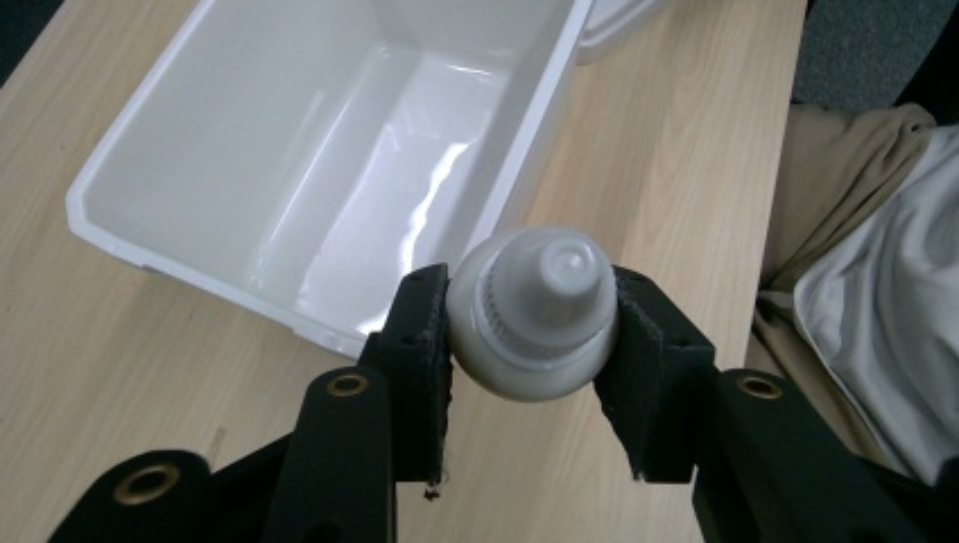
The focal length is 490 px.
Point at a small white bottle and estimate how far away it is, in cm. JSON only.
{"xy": [534, 311], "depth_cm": 7.9}
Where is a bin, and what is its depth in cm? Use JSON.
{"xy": [227, 216], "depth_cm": 30.1}
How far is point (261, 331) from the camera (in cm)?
31.8
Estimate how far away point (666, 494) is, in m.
0.27
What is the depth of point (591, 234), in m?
0.32
